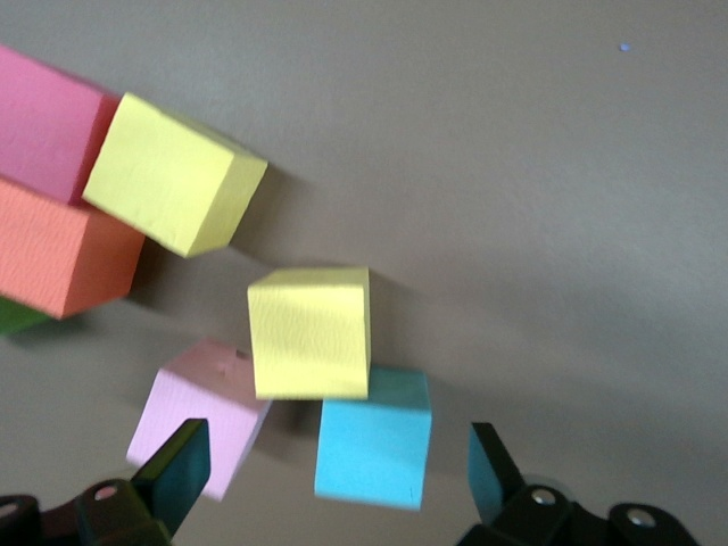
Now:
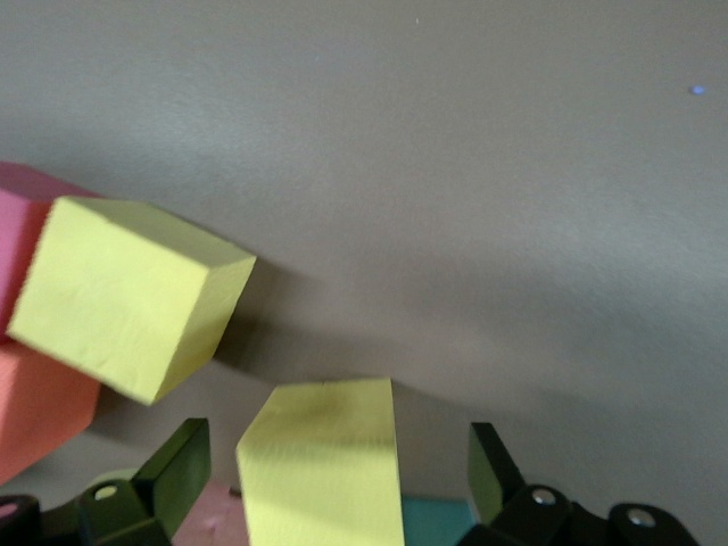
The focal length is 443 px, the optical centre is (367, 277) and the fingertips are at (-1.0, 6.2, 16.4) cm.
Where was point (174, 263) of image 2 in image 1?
[209, 148]
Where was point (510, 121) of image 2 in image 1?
[474, 63]
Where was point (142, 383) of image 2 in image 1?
[179, 240]
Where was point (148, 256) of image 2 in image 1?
[190, 142]
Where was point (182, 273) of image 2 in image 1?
[214, 156]
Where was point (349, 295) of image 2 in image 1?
[340, 198]
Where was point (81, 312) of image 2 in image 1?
[137, 182]
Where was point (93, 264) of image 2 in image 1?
[149, 146]
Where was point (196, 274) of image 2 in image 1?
[224, 157]
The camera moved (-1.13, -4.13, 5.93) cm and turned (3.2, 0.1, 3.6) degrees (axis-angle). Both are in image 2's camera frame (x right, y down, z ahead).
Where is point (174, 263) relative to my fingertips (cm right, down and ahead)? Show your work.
In image 1: (209, 148)
Lens distortion: small
With the camera's turn undone = (209, 148) rotated by (-3.2, -0.1, -3.6) degrees = (203, 184)
Parallax in y = 184 − 263 = -79 px
Pixels from centre = 184 − 277 = -93 px
Depth = (focal length × move down − pixels from centre × move ahead) ÷ parallax = (443 × (-4.13) − (-93) × 5.93) ÷ (-79) = (-1829.59 − (-551.49)) ÷ (-79) = -1278.1 ÷ (-79) = 16.2 cm
Right of the camera = (x − centre x) × depth ÷ focal length = (174 − 367) × 16.2 ÷ 443 = -7.1 cm
Down from the camera = (y − centre y) × depth ÷ focal length = (263 − 277) × 16.2 ÷ 443 = -0.5 cm
Offset = (right, down, depth) − fingertips = (-7.1, -0.5, 16.2) − (-1.0, 6.2, 16.4) = (-6.1, -6.7, -0.2) cm
Between the fingers? no
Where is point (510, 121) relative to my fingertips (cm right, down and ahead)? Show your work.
In image 1: (474, 63)
Lens distortion: small
With the camera's turn undone = (474, 63) rotated by (-3.2, -0.1, -3.6) degrees = (458, 87)
Parallax in x = 458 − 510 = -52 px
Pixels from centre = 458 − 367 = 91 px
Depth = (focal length × move right − pixels from centre × move ahead) ÷ parallax = (443 × (-1.13) − 91 × 5.93) ÷ (-52) = (-500.59 − 539.63) ÷ (-52) = -1040.22 ÷ (-52) = 20.0 cm
Right of the camera = (x − centre x) × depth ÷ focal length = (510 − 367) × 20.0 ÷ 443 = 6.5 cm
Down from the camera = (y − centre y) × depth ÷ focal length = (121 − 277) × 20.0 ÷ 443 = -7.0 cm
Offset = (right, down, depth) − fingertips = (6.5, -7.0, 20.0) − (-1.0, 6.2, 16.4) = (7.5, -13.2, 3.6) cm
Between the fingers? no
